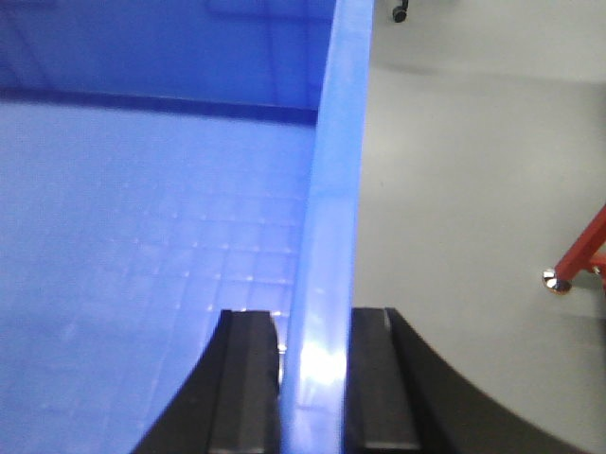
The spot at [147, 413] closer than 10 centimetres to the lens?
No.

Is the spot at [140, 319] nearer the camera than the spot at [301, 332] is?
No.

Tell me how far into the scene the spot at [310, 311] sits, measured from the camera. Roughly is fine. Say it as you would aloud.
Fourteen centimetres.

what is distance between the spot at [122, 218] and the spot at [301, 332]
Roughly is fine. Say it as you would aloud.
Twenty-three centimetres.

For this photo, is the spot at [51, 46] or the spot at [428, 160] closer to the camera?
The spot at [51, 46].

